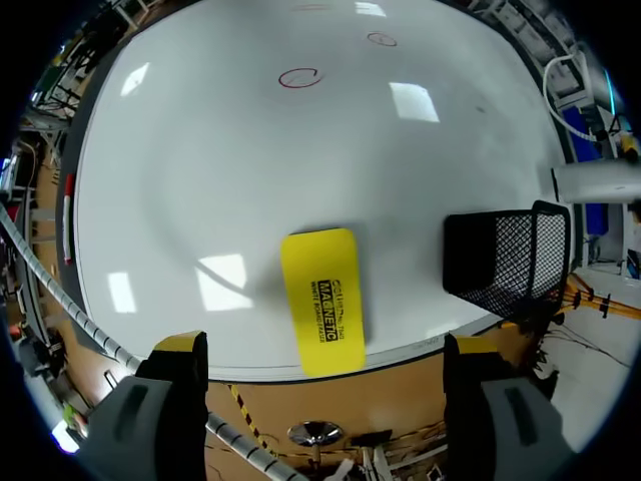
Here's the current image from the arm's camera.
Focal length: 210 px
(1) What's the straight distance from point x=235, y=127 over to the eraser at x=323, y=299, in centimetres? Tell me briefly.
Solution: Roughly 15.6 cm.
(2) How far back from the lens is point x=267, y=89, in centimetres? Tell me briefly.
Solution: Roughly 14.8 cm from the viewpoint.
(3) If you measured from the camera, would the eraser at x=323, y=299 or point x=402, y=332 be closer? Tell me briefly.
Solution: the eraser at x=323, y=299
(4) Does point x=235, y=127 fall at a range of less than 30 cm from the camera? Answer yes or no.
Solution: Yes.
